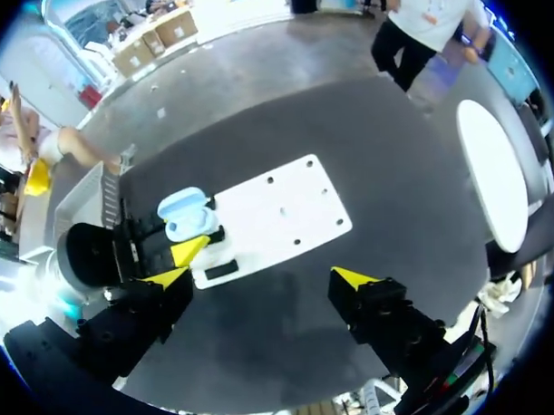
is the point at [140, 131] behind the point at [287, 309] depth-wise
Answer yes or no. yes
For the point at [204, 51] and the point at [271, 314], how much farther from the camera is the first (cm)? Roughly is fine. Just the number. 138
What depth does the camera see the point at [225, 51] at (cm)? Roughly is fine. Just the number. 160
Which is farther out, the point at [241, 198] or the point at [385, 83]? point at [385, 83]
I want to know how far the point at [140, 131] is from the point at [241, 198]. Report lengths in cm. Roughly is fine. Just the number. 175
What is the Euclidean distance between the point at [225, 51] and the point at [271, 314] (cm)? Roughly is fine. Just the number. 244
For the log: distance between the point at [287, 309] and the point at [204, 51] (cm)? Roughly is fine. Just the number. 269
